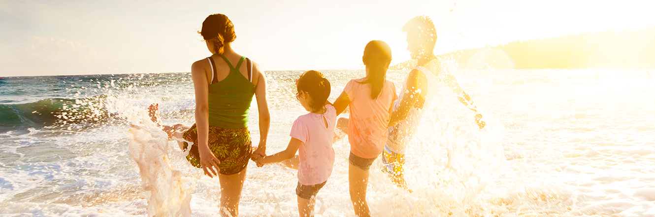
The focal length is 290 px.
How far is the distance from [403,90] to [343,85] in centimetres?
1839

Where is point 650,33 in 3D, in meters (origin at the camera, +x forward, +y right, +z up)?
(52.41, 57.58, 13.29)

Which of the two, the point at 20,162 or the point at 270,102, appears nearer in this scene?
the point at 20,162

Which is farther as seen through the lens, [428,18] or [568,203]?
[568,203]

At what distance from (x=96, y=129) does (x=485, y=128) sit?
987 centimetres

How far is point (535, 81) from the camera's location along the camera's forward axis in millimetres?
21984

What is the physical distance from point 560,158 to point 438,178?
9.11 ft

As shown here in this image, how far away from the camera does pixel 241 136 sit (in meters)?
2.33

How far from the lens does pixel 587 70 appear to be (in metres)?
37.8

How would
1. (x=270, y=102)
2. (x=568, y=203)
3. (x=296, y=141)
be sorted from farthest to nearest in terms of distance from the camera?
(x=270, y=102) > (x=568, y=203) > (x=296, y=141)

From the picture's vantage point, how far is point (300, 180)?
7.76 feet

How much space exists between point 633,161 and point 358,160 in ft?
15.2

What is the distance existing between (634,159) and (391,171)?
4.24 m

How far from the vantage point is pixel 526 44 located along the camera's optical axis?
219 ft

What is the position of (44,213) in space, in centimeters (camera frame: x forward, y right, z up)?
(351, -338, -125)

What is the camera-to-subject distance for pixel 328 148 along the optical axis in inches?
91.0

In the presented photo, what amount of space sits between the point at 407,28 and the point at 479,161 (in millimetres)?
2062

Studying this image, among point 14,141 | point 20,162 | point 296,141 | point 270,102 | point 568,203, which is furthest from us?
point 270,102

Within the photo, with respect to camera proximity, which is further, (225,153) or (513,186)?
(513,186)

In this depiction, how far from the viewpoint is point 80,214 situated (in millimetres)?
3471

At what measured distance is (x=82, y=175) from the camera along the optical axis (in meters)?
4.82

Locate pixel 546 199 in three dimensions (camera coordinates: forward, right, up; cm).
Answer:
(343, 255, -107)

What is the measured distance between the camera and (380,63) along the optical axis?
2367 mm
